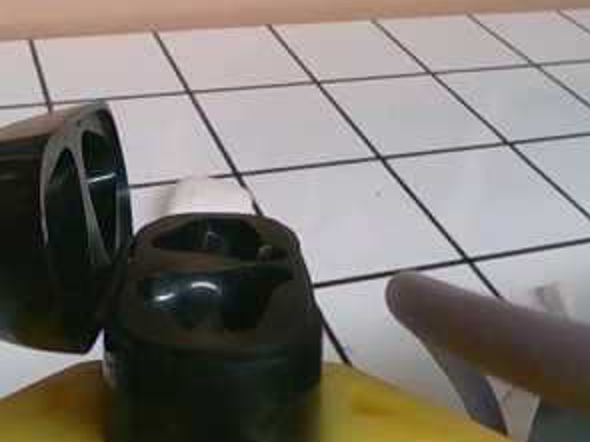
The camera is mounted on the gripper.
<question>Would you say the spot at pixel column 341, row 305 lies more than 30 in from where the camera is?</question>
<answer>nope</answer>
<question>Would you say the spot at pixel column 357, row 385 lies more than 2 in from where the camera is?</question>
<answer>yep</answer>
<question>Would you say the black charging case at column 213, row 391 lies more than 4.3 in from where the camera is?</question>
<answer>nope</answer>
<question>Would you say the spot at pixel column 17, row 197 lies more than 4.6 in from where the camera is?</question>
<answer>nope</answer>
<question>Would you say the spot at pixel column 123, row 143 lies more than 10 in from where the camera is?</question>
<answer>yep</answer>
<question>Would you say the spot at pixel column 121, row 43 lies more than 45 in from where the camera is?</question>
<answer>nope</answer>
